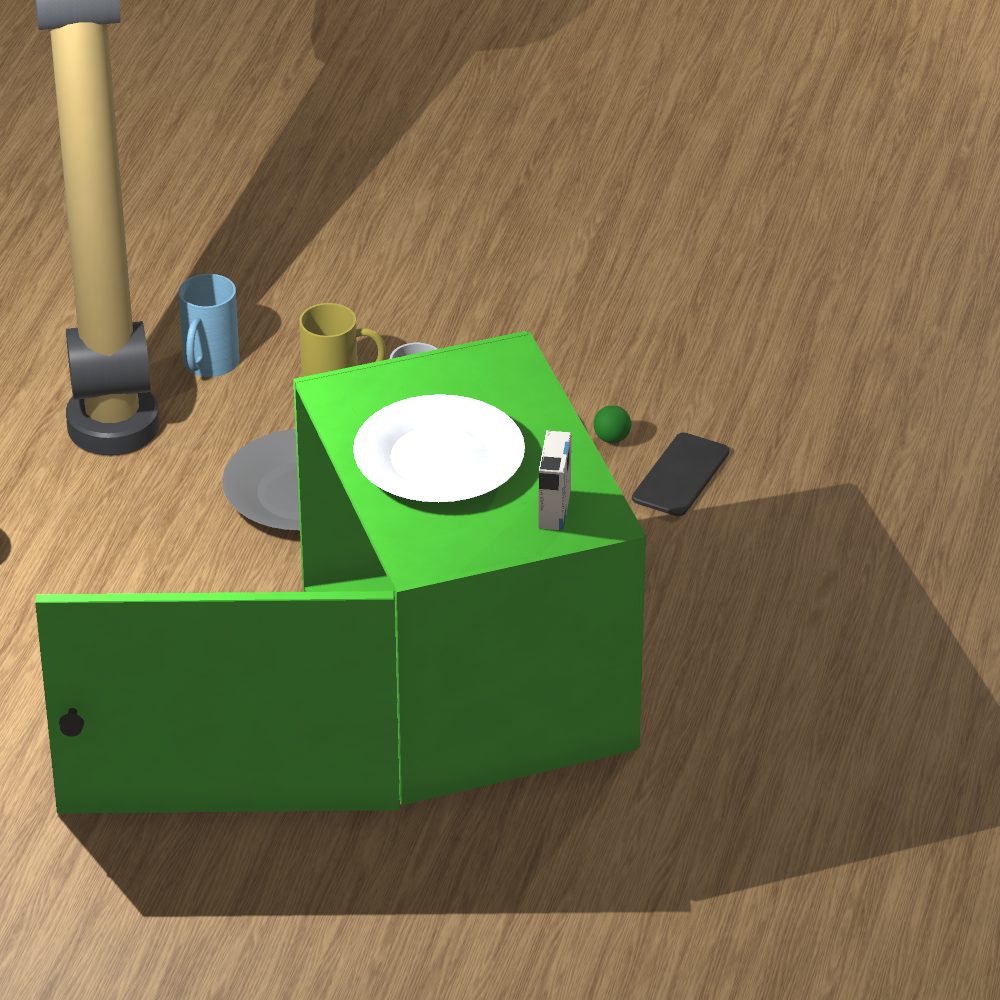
Tell me the distance between the camera and the plate @ 439,448. (in metres)
Answer:
4.36 m
Distance of the surface at 673,459 relative to the plate @ 439,448 in metres?
Answer:
0.56 m
Does the mug @ 209,325 sit beyond the 10 m mark from the camera?
Answer:
no
Is the surface at 36,953 farther from the camera than the surface at 34,347?
Answer:
no
So how far is the surface at 567,834 from the phone @ 680,474 in metres?
Answer:
0.64 m
Does the phone @ 680,474 fall at a range of less than 3 m from the camera?
Answer:
no
Who's closer to the camera, the surface at 993,621 or the surface at 188,170?
Answer:
the surface at 993,621
